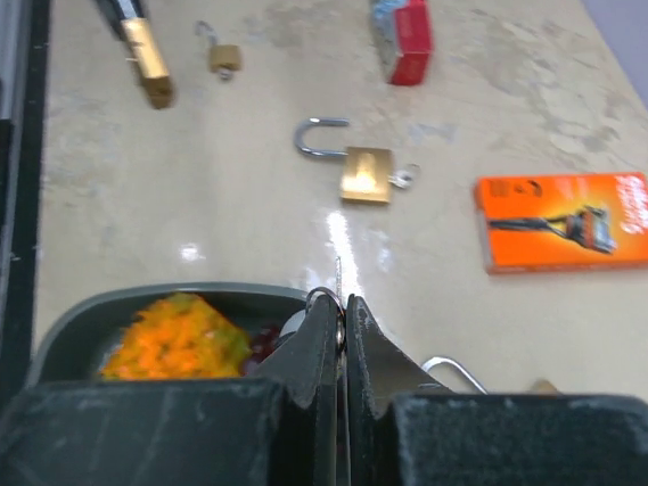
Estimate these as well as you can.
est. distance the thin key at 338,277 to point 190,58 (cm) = 35
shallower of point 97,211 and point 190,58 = point 97,211
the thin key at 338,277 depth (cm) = 44
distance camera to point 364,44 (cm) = 57
